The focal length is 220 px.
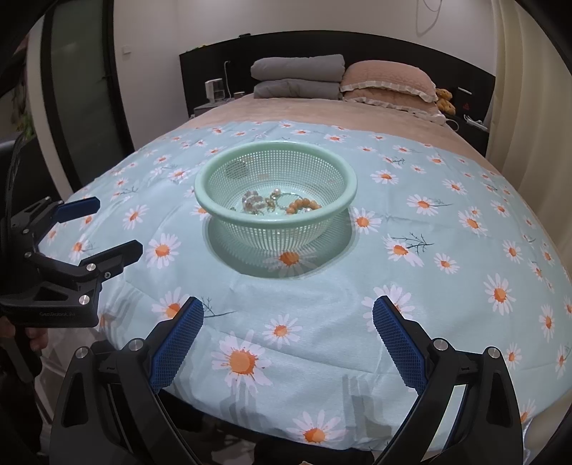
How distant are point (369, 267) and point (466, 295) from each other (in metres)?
0.140

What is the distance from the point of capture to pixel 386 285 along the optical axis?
8.93 inches

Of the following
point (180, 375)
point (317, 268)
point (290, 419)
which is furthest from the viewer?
point (317, 268)

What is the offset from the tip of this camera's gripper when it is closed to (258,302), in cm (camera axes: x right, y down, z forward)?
(-3.0, 3.2, 9.7)

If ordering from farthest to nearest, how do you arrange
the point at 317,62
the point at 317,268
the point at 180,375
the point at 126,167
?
the point at 317,62, the point at 126,167, the point at 317,268, the point at 180,375

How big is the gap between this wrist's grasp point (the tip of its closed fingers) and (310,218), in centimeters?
9.7

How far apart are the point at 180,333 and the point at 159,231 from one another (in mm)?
278

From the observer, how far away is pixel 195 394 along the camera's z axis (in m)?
0.162

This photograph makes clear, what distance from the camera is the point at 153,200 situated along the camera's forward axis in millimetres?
371

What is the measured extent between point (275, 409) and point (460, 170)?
2.186ft

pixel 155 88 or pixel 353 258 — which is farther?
pixel 155 88

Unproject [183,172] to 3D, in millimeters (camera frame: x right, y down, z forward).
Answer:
(-231, -149, 446)

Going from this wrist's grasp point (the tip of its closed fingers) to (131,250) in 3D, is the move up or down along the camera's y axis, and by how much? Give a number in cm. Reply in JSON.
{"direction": "up", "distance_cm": 2.7}

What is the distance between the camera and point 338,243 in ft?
0.916

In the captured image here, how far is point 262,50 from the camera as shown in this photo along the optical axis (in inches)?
53.61

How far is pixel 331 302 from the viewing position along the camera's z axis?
0.718ft

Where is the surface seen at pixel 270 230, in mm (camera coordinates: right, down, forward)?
(-15, -7, 221)

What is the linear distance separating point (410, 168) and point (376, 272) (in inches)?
13.00

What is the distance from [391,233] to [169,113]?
235.5 centimetres

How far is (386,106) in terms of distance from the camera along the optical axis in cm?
112.3

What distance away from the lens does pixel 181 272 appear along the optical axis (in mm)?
258

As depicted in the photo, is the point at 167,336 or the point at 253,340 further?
the point at 253,340

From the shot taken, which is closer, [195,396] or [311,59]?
[195,396]

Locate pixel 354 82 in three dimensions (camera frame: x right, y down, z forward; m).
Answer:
(0.452, -1.022, 1.122)

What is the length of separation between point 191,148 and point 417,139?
0.735m

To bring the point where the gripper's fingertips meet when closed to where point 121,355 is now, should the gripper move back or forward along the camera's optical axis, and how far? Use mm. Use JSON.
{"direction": "back", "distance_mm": 74}

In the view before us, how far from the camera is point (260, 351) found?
0.630 feet
